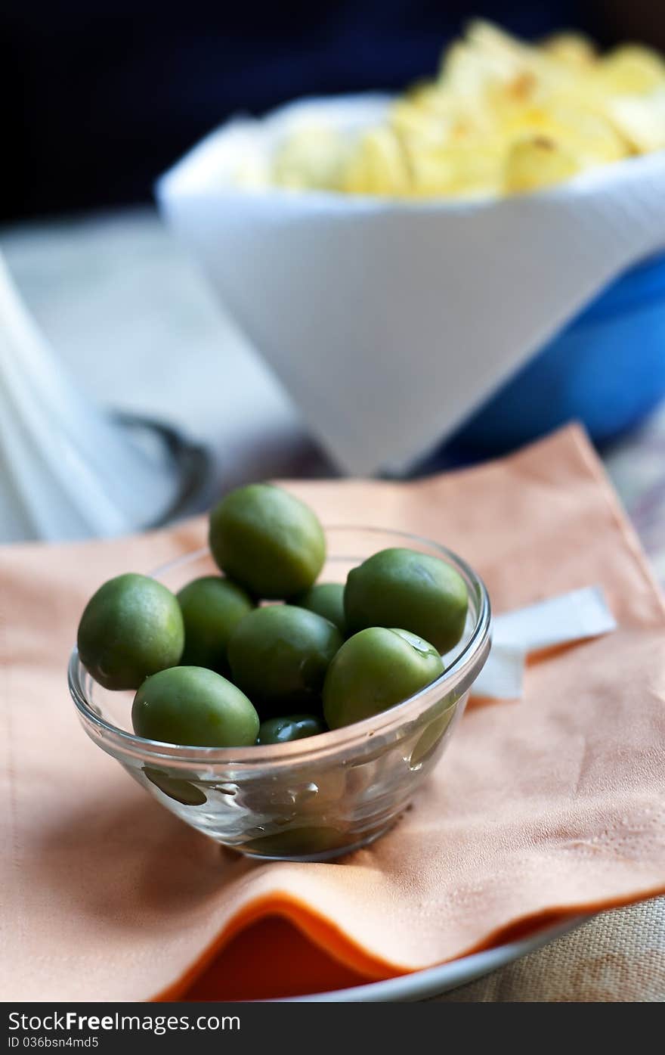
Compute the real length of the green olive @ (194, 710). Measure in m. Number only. 0.028
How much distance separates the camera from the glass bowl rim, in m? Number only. 0.353
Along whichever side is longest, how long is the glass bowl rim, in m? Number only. 0.086
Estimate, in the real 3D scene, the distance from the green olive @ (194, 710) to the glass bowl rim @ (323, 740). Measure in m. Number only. 0.030
